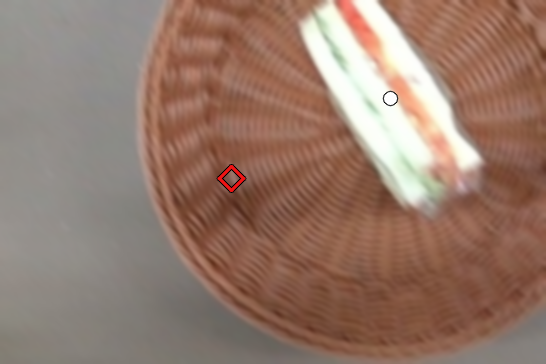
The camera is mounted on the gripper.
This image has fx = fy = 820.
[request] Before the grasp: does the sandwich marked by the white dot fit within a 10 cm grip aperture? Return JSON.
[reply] {"result": true}
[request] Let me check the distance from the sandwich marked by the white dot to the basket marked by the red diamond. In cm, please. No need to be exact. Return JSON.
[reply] {"result_cm": 15}
